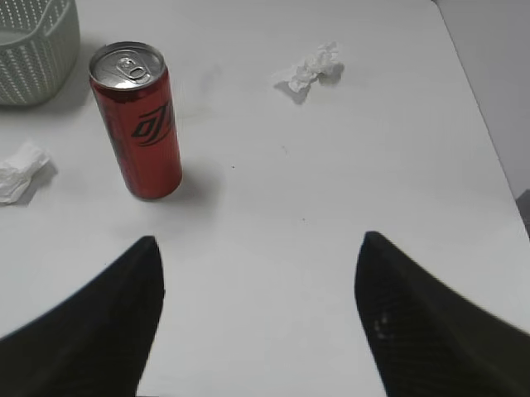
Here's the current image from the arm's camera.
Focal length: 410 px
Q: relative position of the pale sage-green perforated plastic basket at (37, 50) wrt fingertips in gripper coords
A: The fingertips need to go 21.7 cm to the left, 2.6 cm up and 33.2 cm forward.
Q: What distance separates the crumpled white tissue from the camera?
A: It's roughly 38.5 cm from the lens.
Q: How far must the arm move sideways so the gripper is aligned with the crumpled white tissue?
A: Approximately 22.2 cm to the left.
